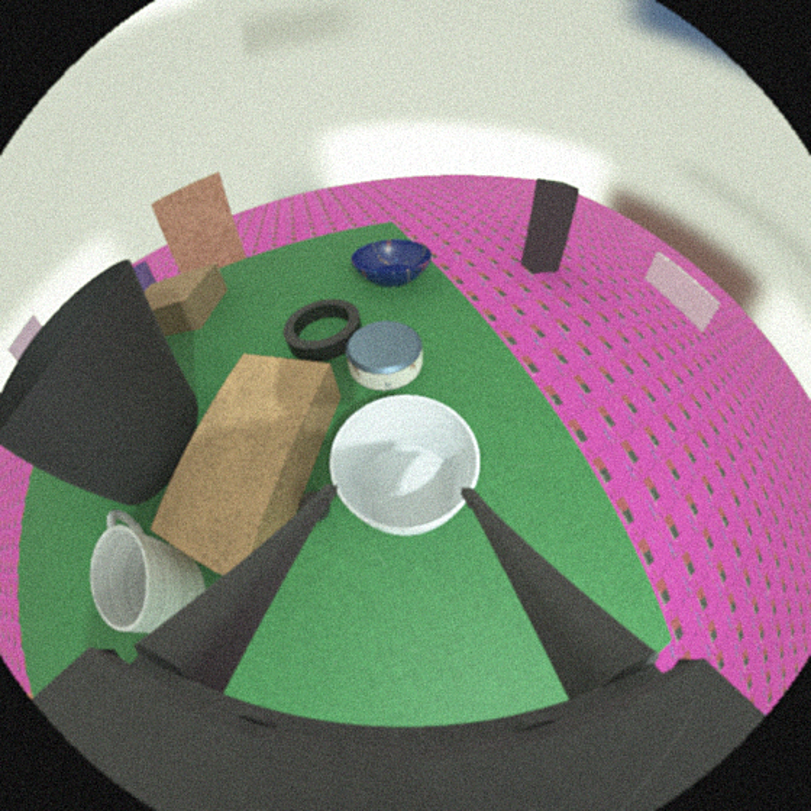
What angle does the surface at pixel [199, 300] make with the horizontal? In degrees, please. 90°
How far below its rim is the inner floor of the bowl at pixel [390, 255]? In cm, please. 3.9 cm
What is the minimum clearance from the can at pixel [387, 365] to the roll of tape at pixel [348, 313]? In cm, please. 1.1 cm
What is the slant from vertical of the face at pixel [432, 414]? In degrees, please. 6°
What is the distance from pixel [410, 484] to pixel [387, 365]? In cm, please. 12.0 cm
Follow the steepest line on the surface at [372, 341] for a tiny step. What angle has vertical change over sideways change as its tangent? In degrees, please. 0°
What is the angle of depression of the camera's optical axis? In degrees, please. 55°
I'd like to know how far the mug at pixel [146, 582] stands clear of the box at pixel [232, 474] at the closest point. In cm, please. 0.7 cm
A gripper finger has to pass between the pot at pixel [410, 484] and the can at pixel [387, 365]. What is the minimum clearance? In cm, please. 6.1 cm
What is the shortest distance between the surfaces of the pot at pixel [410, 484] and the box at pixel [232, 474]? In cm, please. 4.0 cm
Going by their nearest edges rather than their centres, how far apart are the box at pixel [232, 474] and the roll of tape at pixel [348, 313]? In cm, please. 4.5 cm
